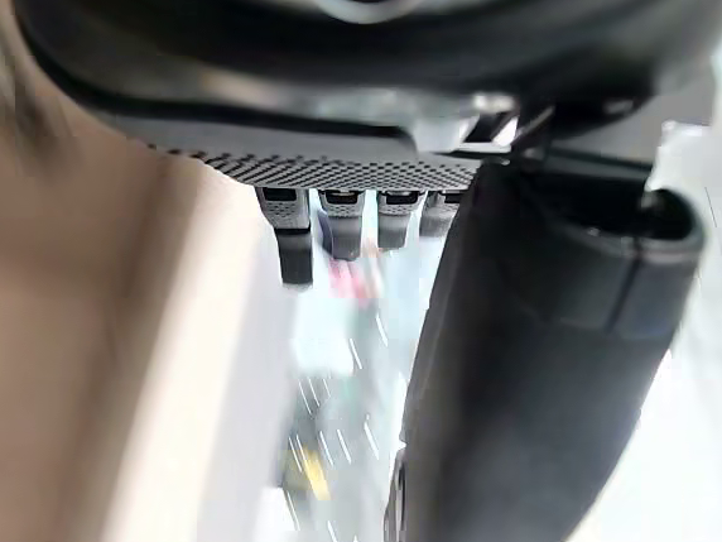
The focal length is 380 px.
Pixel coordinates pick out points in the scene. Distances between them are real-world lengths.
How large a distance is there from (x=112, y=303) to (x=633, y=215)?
24.0cm

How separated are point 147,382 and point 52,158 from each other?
137 millimetres

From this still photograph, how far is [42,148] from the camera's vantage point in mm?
218

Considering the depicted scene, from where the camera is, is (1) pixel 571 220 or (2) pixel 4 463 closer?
(1) pixel 571 220

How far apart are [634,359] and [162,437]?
21.8 cm

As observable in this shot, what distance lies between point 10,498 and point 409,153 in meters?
0.227

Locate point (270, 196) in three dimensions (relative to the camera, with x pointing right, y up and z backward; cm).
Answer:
(-3.0, 2.4, -12.7)

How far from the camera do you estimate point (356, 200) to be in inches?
6.07

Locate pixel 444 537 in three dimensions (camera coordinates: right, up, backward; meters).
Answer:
(0.014, -0.044, -0.059)

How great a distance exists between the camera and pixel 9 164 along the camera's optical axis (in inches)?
8.35

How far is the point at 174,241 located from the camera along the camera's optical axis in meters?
0.229

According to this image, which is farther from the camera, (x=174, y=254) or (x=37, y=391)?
(x=174, y=254)

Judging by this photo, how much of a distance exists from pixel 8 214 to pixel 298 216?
0.590 feet

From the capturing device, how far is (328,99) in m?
0.047

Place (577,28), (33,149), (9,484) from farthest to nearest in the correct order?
(33,149) > (9,484) > (577,28)

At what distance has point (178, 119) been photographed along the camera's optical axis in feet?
0.169

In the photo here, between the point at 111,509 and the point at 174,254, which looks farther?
the point at 174,254

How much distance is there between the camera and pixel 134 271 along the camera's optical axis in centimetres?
22.2

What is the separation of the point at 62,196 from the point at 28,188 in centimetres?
1.5

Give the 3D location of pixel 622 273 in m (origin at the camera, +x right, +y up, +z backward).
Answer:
(0.028, 0.000, -0.039)

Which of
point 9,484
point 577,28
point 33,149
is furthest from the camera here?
point 33,149

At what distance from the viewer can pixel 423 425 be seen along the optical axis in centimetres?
6.0

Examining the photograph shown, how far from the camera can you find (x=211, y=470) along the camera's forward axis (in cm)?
22.7
